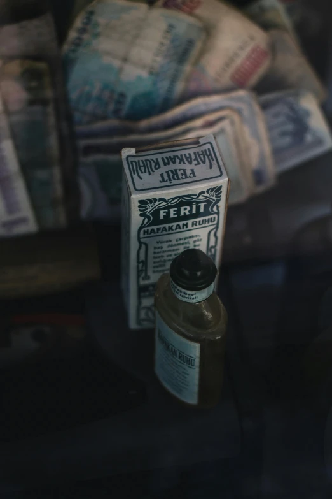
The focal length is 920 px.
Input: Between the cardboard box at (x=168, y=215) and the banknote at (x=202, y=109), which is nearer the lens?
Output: the cardboard box
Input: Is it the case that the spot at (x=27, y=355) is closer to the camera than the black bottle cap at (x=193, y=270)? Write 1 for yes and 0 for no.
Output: 0
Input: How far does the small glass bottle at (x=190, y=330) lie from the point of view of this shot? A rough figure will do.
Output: 47 cm
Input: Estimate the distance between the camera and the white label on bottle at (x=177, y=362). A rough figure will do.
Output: 49 cm
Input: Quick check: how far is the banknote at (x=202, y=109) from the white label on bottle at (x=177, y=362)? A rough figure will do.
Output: 17 cm
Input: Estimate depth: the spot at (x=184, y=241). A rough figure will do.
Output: 49 cm
